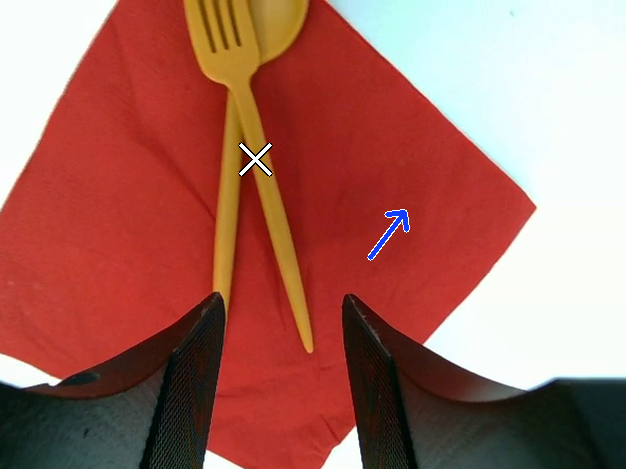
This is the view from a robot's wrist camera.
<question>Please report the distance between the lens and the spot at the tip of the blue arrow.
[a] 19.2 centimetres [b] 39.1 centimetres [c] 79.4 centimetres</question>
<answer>[a]</answer>
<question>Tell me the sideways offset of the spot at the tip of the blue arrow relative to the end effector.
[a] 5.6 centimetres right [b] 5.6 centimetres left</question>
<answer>[a]</answer>
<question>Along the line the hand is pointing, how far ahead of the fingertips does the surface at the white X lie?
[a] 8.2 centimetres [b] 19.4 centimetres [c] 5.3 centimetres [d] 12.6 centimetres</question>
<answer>[c]</answer>
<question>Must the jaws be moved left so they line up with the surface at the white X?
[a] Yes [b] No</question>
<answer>[a]</answer>
